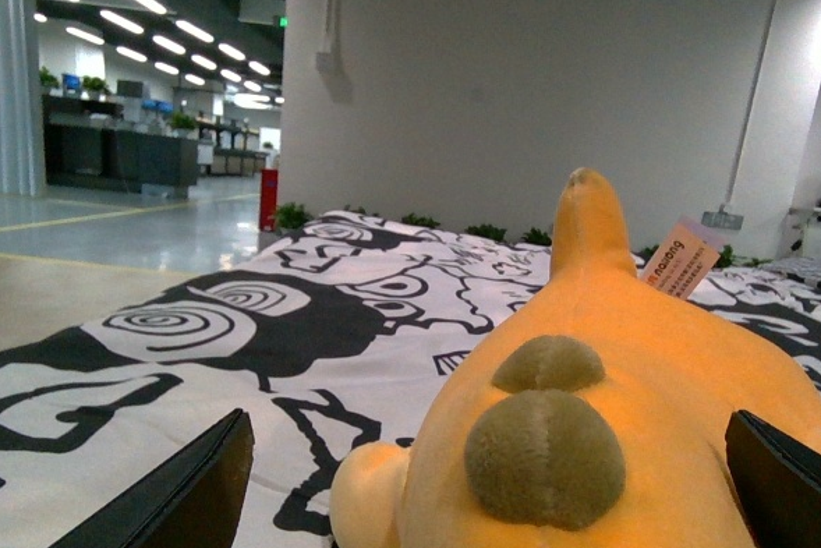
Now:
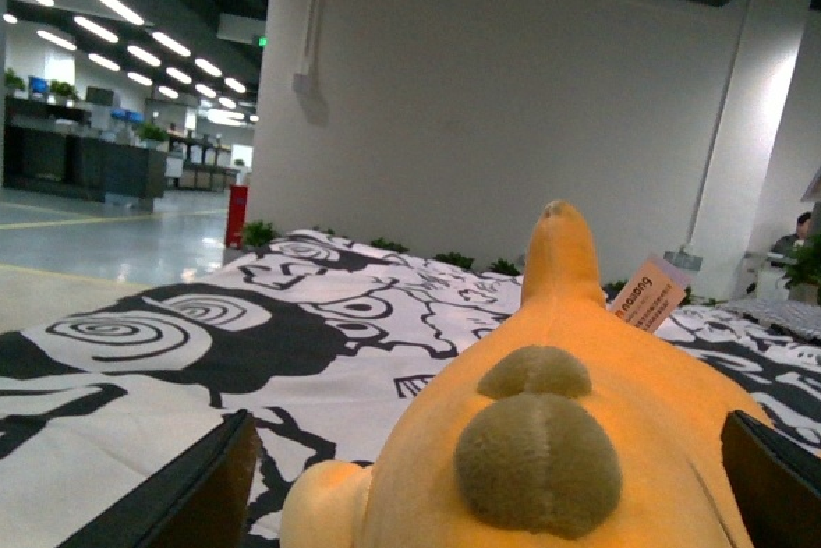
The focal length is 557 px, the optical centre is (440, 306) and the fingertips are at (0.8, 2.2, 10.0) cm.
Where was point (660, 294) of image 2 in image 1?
[692, 257]
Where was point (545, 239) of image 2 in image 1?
[570, 209]
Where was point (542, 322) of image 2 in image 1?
[569, 297]
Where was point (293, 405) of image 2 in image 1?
[337, 386]
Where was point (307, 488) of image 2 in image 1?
[351, 471]
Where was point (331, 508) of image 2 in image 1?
[373, 490]
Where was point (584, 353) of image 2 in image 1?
[610, 329]
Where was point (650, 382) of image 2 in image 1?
[677, 356]
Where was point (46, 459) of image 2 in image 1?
[118, 446]
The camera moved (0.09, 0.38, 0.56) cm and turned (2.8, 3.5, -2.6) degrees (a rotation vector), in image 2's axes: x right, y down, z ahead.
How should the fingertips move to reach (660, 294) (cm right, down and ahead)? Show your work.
In image 1: (692, 257)
Lens distortion: small, but the point shifts too little to triangulate reliably
Depth ~ 21.7 cm
Right of the camera = (x - centre x) * depth / focal length = (660 - 440) * 21.7 / 557 = 8.6 cm
Down from the camera = (y - centre y) * depth / focal length = (294 - 306) * 21.7 / 557 = -0.5 cm
Offset = (right, down, depth) - fingertips = (8.6, -0.5, 21.7) - (0.8, 2.2, 10.0) = (7.8, -2.7, 11.7) cm
If I closed now, would that point be between the fingertips? no
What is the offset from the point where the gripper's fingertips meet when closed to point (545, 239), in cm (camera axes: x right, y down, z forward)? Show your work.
In image 1: (570, 209)
Lens distortion: small
Corrected for the turn = (570, 209) rotated by (-2.8, -3.5, 2.6) degrees = (537, 243)
Parallax in x = 537 - 545 = -8 px, too small to triangulate
Depth ~ 22.1 cm
Right of the camera = (x - centre x) * depth / focal length = (545 - 440) * 22.1 / 557 = 4.2 cm
Down from the camera = (y - centre y) * depth / focal length = (239 - 306) * 22.1 / 557 = -2.7 cm
Offset = (right, down, depth) - fingertips = (4.2, -2.7, 22.1) - (0.8, 2.2, 10.0) = (3.4, -4.9, 12.1) cm
If I closed now, would that point be between the fingertips? no
